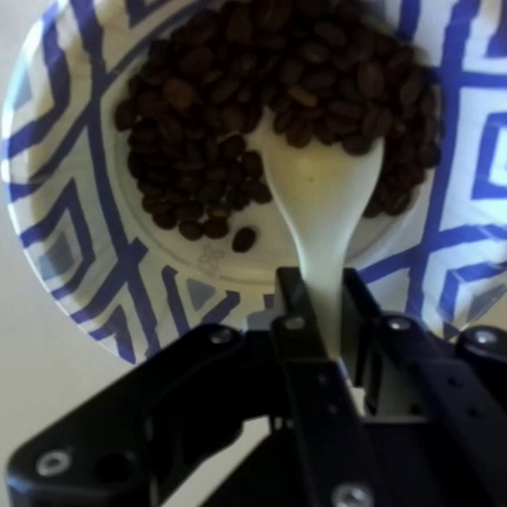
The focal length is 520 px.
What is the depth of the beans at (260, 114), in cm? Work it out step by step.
Physical size ≈ 9.6 cm
Edges: (129, 132), (435, 91)
Size in pixels = sqrt((435 - 129)^2 + (132 - 91)^2) = 309 px
Distance = focal length * physical size / size in pixels = 520 * 9.6 / 309 = 16.2 cm
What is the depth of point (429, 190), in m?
0.175
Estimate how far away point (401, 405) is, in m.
0.106
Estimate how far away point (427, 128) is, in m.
0.164
